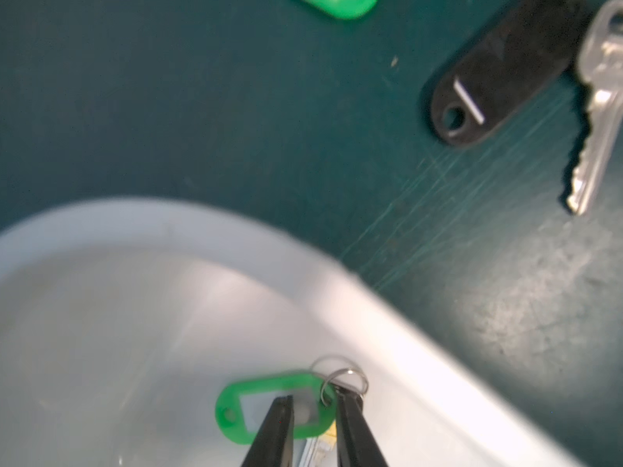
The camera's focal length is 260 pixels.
Range to the spot at (565, 376) in millimetres? Roughly is fine. 81mm
How far does the spot at (451, 154) lie from the point of view of this shot in millimetres? Roughly is fine. 81mm
If I drew a straight line from the spot at (451, 154) to the spot at (350, 196), how long would it be in millimetres? Roughly is fine. 33mm
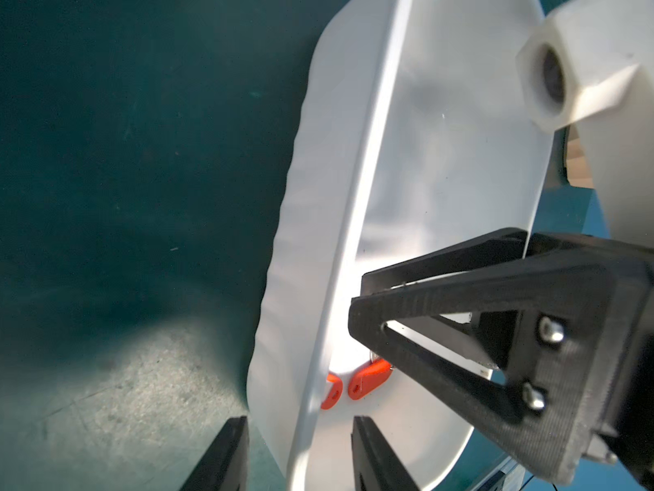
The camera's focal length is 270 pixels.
Range to the spot at (22, 62) in millimetres? Roughly is fine. 77mm
How far does the spot at (355, 147) lie from the point of view of this shot in millimetres? Roughly is fine. 88mm
If I drew a straight line from the spot at (171, 415) to the spot at (355, 147), how long would it be in millimetres? Roughly is fine. 135mm
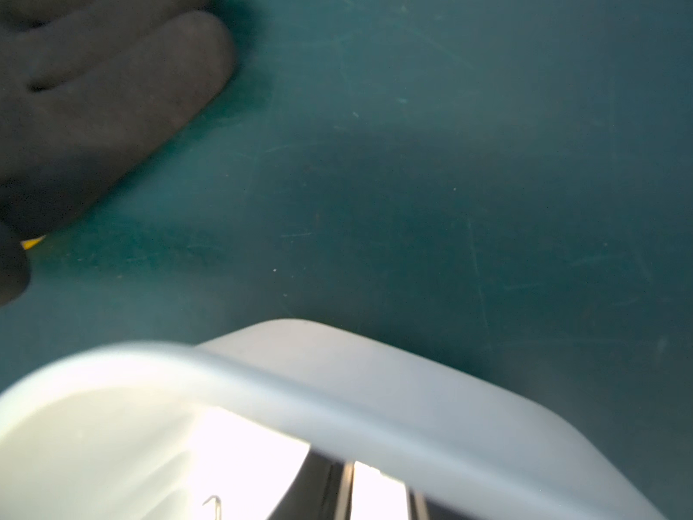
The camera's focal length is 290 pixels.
Range to the spot at (126, 183) in millimetres? Roughly is fine. 129mm
How far does the spot at (549, 97) lie from the point of view of this shot in millimetres? Roughly is fine. 89mm
If I drew a straight line from the spot at (390, 164) to the spot at (76, 67), how long would it be in millimetres? Roughly is fine. 112mm
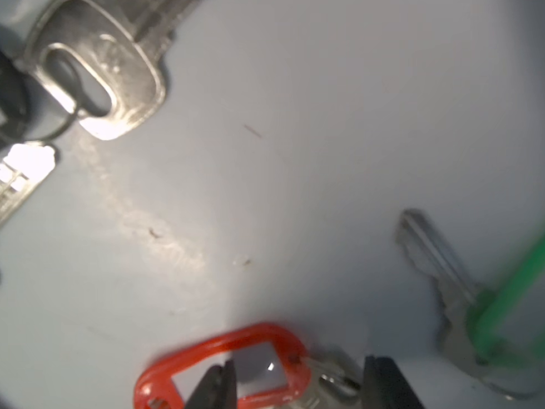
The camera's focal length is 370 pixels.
Range to the spot at (312, 211) in millimetres? Roughly is fine. 86mm
How far does the spot at (238, 387) lie from the point of view of this shot in millimetres? Roughly is fine. 101mm
If I drew a straight line from the spot at (93, 278) to the spot at (386, 316), how long would it be in millimetres? Roughly is fine. 72mm
